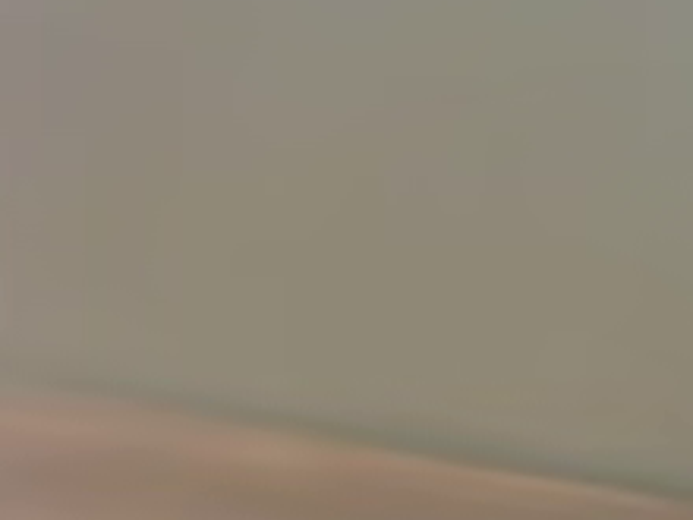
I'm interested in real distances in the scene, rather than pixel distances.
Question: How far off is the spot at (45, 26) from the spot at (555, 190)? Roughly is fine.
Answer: 12 inches

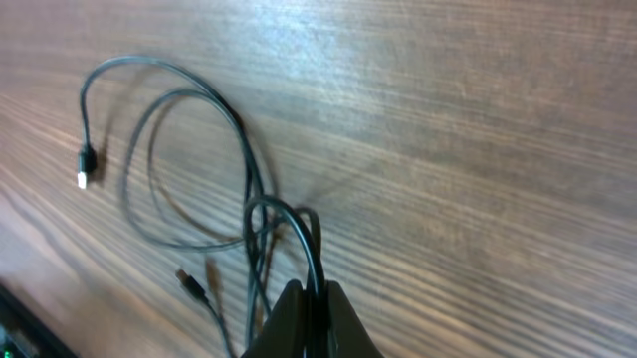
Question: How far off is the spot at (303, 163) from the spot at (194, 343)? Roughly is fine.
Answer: 6 inches

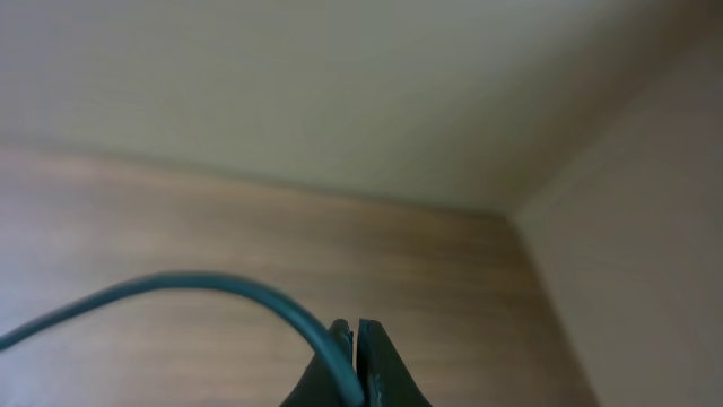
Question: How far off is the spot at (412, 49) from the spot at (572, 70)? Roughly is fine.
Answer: 11 inches

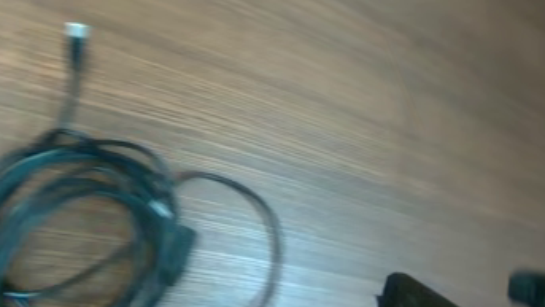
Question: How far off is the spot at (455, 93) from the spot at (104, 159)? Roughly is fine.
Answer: 16 inches

